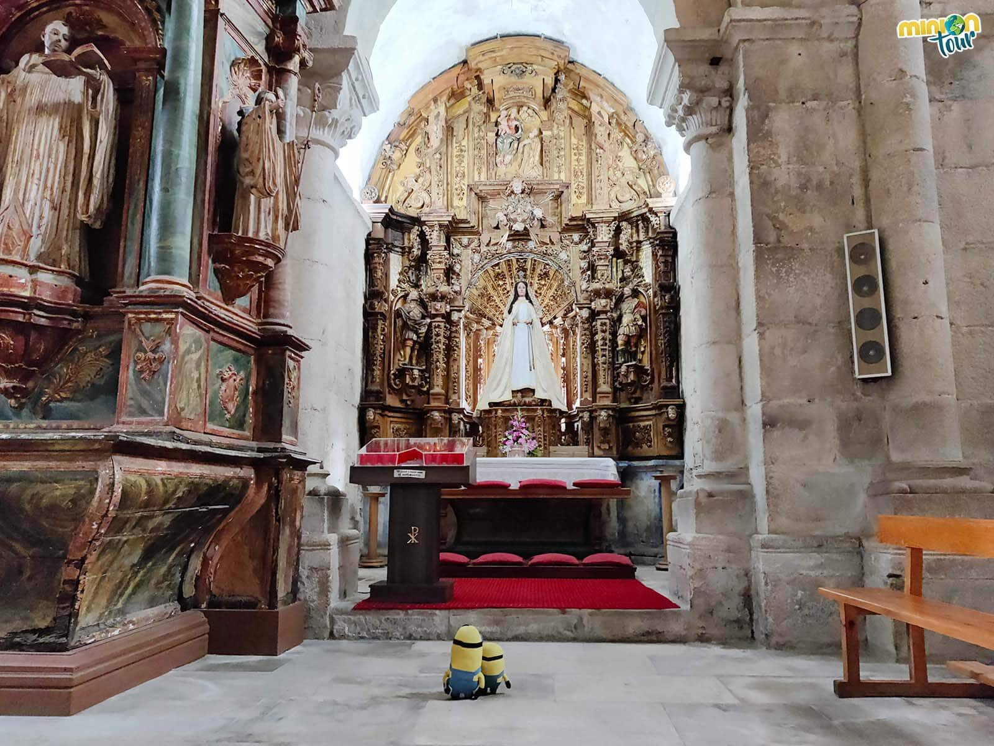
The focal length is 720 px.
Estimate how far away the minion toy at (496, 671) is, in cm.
334.4
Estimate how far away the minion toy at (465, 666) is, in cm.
323.4
